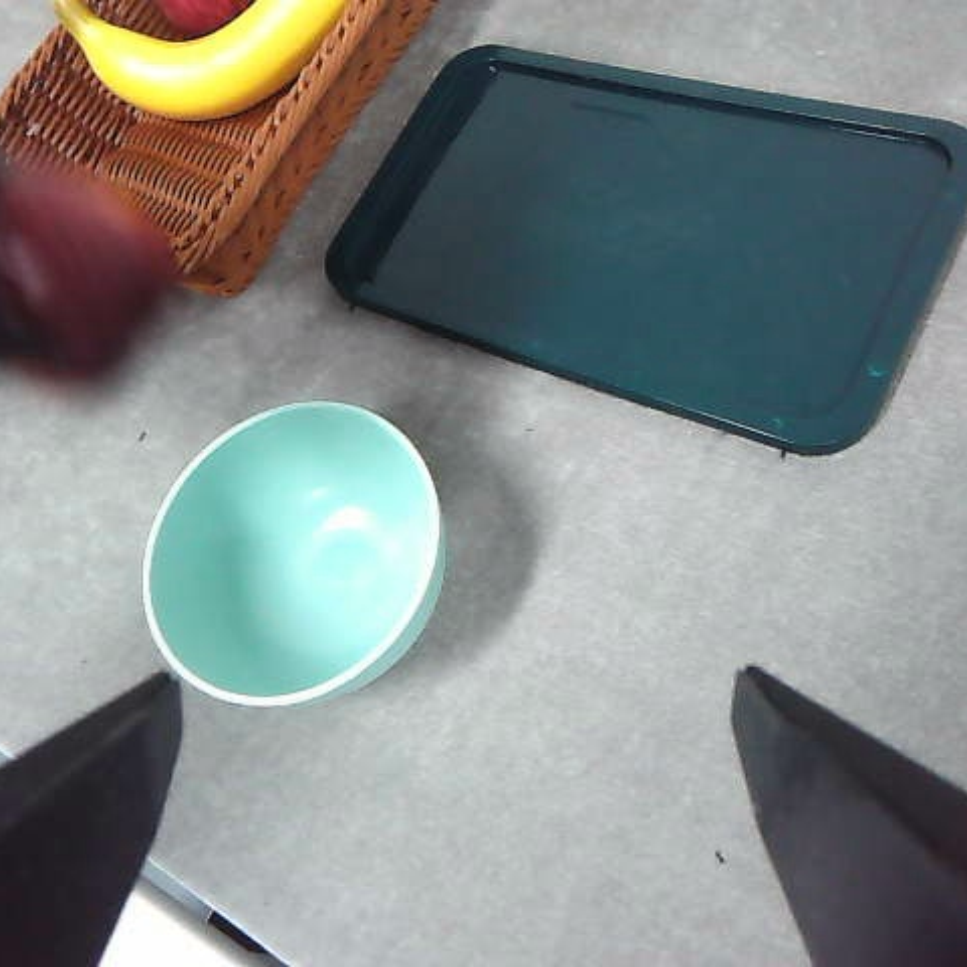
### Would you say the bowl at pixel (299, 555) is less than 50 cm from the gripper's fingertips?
Yes.

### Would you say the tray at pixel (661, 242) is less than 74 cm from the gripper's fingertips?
Yes.

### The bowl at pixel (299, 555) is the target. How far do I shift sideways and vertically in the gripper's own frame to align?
Left: 6.9 cm, down: 10.0 cm.

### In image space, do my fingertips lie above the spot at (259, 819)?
Yes.

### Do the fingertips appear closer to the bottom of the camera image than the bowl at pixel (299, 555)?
Yes.

